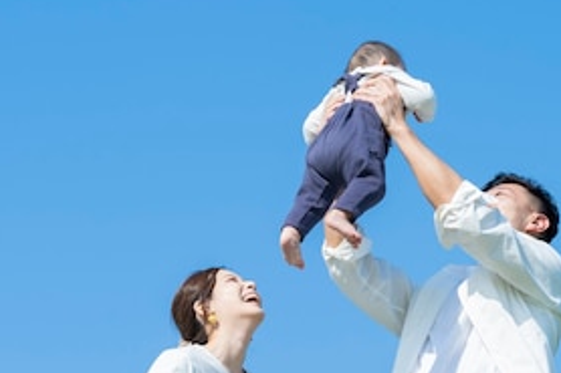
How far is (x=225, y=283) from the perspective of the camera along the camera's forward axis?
6281 mm

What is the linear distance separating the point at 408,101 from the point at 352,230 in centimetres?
82

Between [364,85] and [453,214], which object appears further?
[364,85]

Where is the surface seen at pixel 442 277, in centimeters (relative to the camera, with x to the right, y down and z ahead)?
(59, 33, 606)

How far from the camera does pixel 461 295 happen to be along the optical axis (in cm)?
587

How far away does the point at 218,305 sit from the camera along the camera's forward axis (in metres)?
6.21

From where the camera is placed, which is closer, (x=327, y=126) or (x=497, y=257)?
(x=497, y=257)

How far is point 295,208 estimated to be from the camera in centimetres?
658

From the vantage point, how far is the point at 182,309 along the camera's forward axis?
6316 millimetres

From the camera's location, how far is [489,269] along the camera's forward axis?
5805mm

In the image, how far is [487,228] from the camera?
561 cm

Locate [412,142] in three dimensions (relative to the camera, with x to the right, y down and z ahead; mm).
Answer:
(480, -162, 6067)

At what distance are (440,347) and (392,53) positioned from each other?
1752 mm

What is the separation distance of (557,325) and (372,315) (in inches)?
26.5

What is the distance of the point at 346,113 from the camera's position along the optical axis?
6641mm

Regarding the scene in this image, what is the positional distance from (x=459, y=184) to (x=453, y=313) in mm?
489

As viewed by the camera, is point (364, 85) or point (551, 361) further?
point (364, 85)

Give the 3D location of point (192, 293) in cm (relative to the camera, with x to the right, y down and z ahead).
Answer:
(-33, 40, 632)

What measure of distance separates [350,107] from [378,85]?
15cm

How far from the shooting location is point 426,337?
586 centimetres

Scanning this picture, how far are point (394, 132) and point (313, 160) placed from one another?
0.46m
